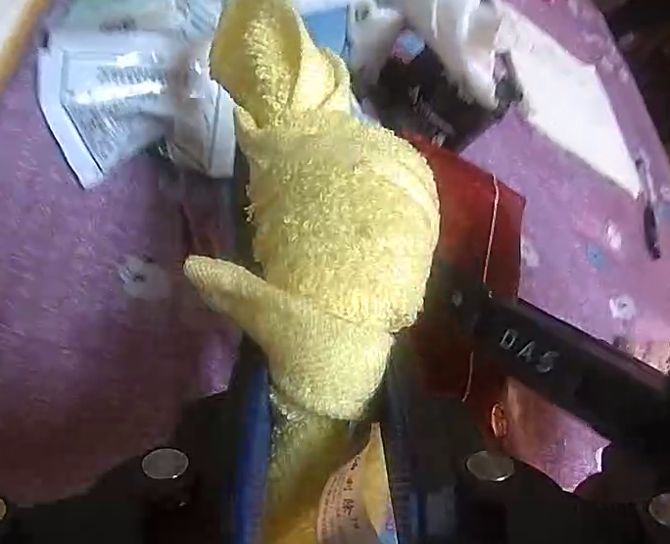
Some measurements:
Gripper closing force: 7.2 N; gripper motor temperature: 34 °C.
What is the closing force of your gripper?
My gripper's closing force is 7.2 N.

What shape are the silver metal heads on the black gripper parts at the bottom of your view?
Round, like flat discs

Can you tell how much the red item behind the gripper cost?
No, I can't tell its price from the photo.

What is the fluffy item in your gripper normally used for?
It is normally used for drying or wiping things.

Estimate how far from the lens the yellow towel seen at (332, 240) is.
approximately 12.3 centimeters

